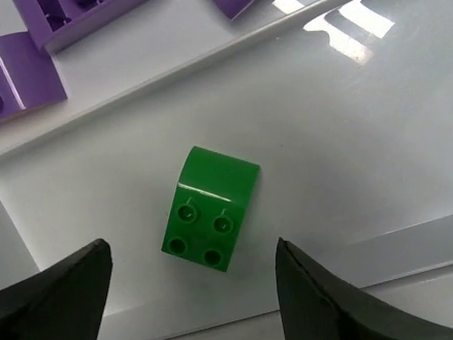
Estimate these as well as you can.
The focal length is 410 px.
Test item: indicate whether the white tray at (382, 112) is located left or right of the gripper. right
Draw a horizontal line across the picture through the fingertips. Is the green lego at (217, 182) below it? no
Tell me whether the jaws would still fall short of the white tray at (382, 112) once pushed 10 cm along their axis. no
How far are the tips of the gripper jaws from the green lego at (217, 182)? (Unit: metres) 0.038 m
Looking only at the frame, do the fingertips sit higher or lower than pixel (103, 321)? higher
